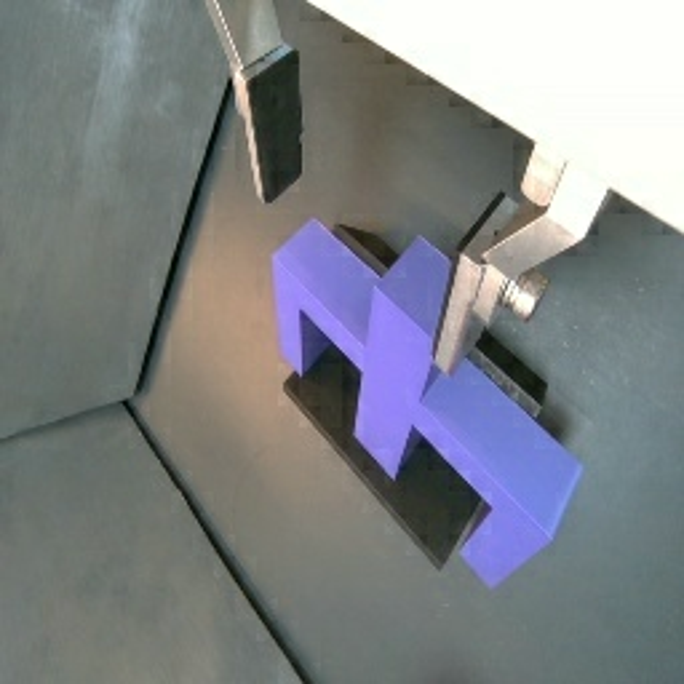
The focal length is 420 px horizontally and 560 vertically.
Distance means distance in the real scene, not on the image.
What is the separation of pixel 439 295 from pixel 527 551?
88 millimetres

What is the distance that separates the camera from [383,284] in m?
0.163

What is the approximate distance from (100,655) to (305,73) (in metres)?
0.352

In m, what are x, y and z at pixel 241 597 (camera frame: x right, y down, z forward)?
(-0.073, 0.152, 0.328)

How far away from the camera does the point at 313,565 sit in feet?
0.992

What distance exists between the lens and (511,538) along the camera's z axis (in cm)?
17.5

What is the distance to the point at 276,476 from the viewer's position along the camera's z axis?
315 mm

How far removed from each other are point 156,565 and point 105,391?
126 mm

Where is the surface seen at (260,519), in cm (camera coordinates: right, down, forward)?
(-5.8, 10.5, 32.5)

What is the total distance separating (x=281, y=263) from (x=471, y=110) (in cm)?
12.3

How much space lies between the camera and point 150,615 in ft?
1.055

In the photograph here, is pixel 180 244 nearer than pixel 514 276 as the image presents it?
No

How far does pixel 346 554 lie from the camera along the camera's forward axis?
288 millimetres

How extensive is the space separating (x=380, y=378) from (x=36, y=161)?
0.288m

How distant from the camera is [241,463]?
33.1 centimetres

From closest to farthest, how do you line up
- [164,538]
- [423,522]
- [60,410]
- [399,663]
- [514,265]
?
[514,265]
[423,522]
[399,663]
[164,538]
[60,410]

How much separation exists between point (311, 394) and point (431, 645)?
0.464 feet

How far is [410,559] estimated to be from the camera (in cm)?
26.4

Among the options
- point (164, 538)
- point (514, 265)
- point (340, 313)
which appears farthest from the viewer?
point (164, 538)

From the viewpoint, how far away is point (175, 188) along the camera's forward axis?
32.3cm

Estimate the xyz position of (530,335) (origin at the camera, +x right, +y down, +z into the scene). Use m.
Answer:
(0.105, -0.002, 0.221)

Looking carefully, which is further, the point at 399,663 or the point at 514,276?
the point at 399,663

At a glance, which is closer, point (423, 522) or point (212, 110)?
point (423, 522)
